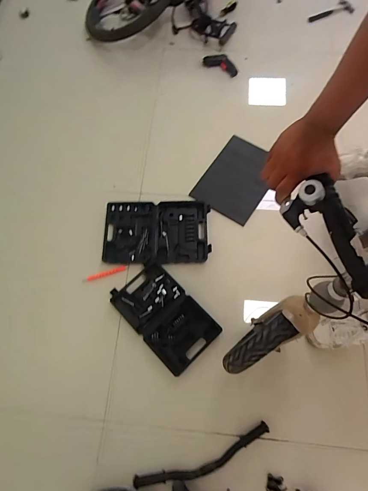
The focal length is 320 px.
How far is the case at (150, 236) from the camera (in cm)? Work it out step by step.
Endpoints: (104, 234), (207, 232)
Physical size: about 37.8 cm
Size in pixels = sqrt((207 - 104)^2 + (234 - 232)^2) = 103 px
Depth = focal length * physical size / size in pixels = 320 * 37.8 / 103 = 117.4 cm
